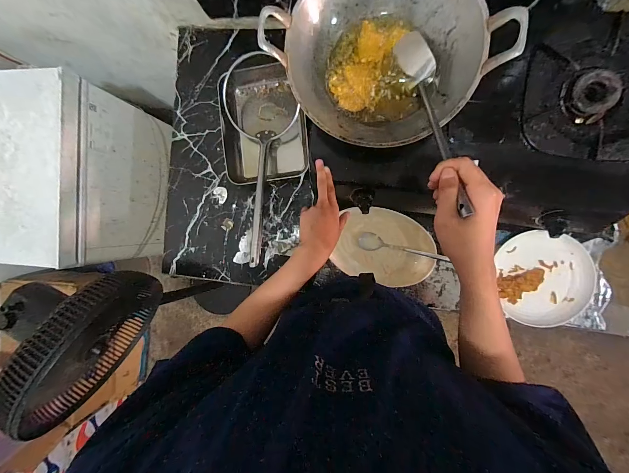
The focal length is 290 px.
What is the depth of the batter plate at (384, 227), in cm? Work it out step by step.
Opposite edges: (332, 252), (436, 252)
True span ≈ 22.9 cm
Apparent span = 436 - 332 = 104 px
Distance = focal length × true span / apparent span = 290 × 22.9 / 104 = 63.9 cm
